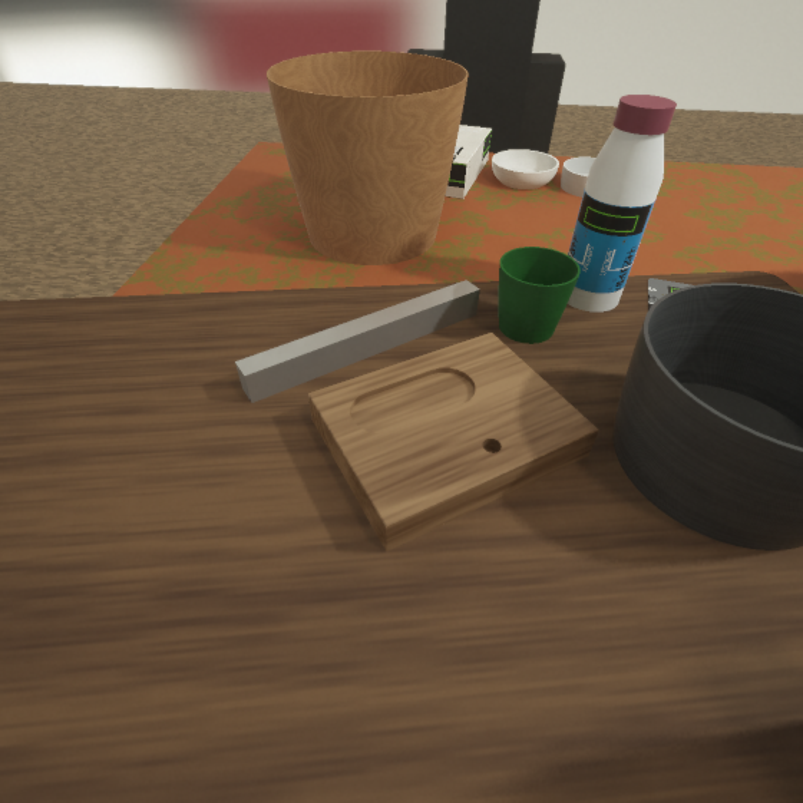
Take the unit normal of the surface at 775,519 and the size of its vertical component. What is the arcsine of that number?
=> 6°.
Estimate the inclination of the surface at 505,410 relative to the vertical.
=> 90°.
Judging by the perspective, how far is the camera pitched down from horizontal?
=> 44°.
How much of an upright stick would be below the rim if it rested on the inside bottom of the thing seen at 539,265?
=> 3.7 cm.
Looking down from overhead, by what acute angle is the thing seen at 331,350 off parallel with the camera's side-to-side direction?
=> 33°.
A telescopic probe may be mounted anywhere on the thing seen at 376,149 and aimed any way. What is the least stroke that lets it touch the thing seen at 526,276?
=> 8.7 cm.
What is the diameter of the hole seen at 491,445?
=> 0.9 cm.
